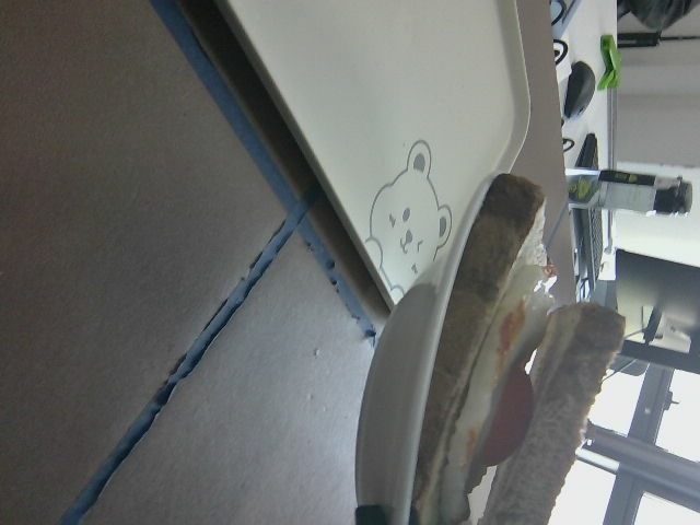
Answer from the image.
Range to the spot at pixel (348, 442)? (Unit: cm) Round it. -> I'd estimate 37 cm.
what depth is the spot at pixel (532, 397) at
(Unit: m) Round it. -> 0.15 m or so.
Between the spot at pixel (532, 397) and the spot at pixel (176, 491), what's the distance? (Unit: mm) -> 184 mm or so.
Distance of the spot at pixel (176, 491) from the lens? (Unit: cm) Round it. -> Close to 25 cm.
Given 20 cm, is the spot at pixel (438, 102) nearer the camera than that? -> no
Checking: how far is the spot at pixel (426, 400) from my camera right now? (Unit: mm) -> Roughly 133 mm from the viewpoint.
